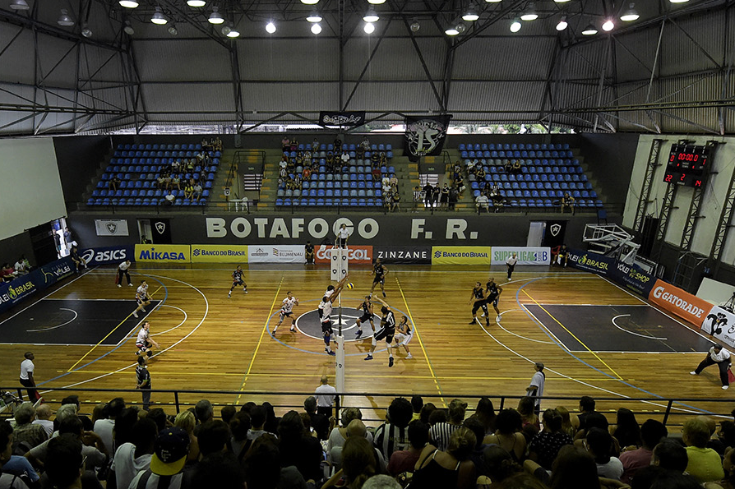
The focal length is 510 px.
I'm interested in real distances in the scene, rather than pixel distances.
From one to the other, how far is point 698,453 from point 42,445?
666 centimetres

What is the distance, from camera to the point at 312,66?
31.2m

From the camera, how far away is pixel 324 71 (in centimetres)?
3137

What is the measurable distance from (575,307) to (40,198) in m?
25.1

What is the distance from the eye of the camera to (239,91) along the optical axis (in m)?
31.2

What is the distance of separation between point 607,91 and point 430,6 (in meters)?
10.6

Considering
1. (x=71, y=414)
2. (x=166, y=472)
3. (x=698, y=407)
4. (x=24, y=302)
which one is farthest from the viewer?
(x=24, y=302)

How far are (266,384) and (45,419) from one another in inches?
259

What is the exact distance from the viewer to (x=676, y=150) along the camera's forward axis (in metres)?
24.3

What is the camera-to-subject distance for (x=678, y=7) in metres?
22.6

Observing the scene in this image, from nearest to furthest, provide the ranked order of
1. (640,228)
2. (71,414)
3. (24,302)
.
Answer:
1. (71,414)
2. (24,302)
3. (640,228)

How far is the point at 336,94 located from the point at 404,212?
9.17 m

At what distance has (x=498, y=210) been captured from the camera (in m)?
28.3

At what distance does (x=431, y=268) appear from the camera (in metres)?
26.4

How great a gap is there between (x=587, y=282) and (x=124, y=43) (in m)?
28.3

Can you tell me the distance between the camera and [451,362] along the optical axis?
1575 cm

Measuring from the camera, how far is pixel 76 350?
51.6 ft

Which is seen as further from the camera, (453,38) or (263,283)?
(453,38)

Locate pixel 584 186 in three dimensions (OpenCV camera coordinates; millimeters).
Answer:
(11961, -3160, 30586)

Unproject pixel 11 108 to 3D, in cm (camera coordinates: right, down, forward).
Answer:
(-1387, -528, 1904)

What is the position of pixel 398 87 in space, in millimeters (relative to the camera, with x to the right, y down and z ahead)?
(1687, -9351, 32071)

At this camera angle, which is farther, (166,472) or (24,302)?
(24,302)
